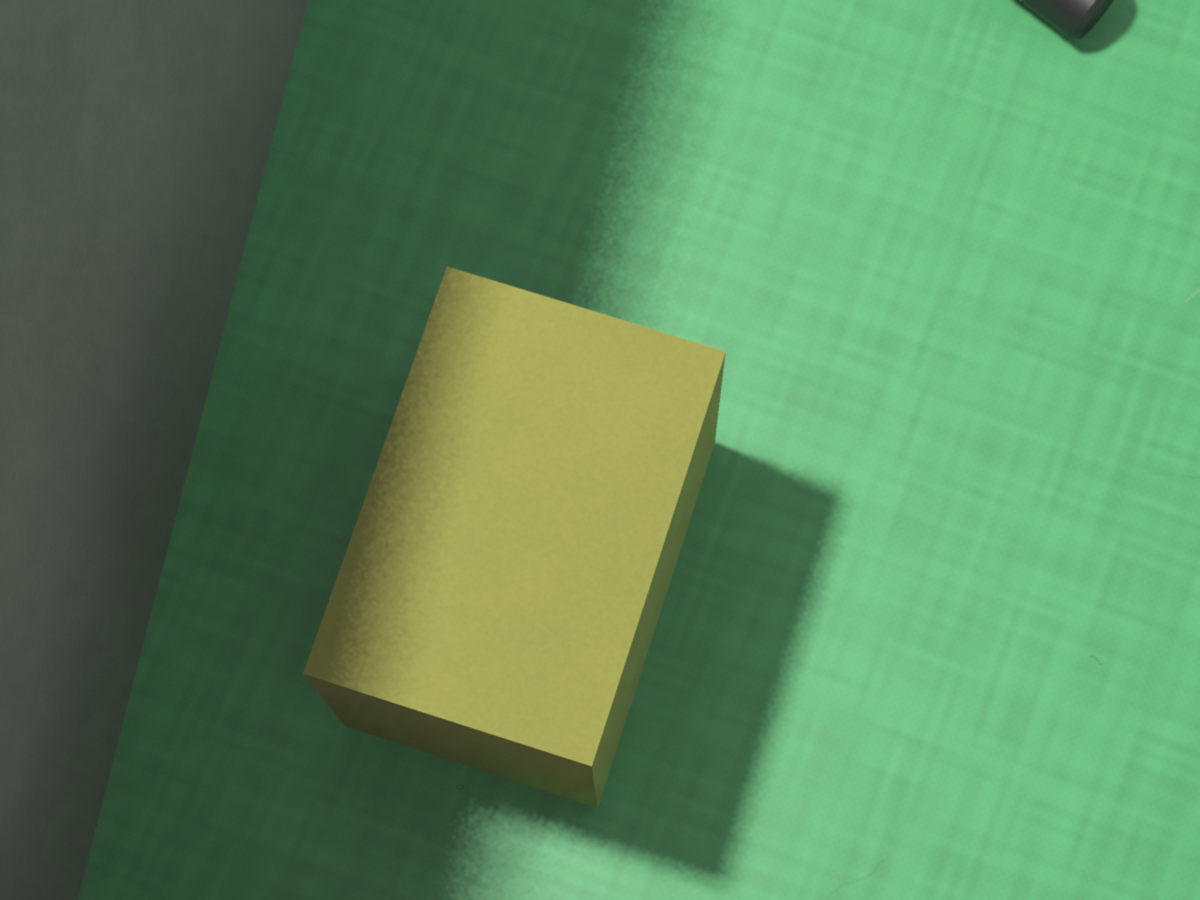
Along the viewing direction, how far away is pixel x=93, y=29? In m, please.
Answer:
0.317 meters.
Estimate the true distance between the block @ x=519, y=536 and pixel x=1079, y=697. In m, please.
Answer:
0.102 meters.
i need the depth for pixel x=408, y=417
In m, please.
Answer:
0.365 meters.
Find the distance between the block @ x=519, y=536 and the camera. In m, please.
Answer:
0.360 meters.
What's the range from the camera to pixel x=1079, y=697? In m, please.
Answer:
0.407 meters.
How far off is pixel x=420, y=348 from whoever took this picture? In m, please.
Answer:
0.367 meters.
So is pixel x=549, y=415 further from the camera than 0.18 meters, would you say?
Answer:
Yes.
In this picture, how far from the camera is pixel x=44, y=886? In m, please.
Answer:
0.378 meters.
